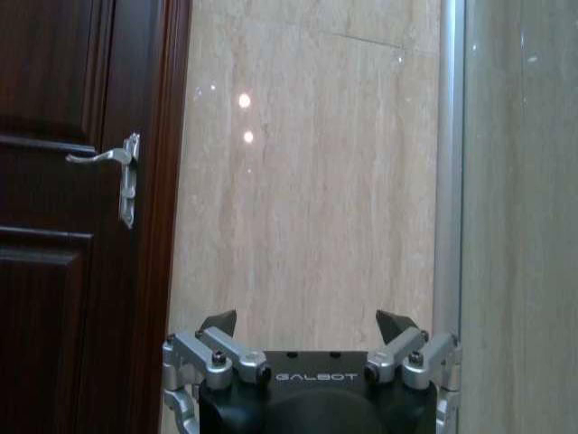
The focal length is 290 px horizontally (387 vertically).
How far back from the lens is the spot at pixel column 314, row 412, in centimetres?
11.3 centimetres.
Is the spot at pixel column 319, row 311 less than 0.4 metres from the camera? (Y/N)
N.
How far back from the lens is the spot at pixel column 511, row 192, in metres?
0.592 metres.
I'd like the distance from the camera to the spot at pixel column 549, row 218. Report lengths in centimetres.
61.0 centimetres.
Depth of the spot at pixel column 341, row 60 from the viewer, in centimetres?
57.5 centimetres.
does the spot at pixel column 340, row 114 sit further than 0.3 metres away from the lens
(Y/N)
Y.
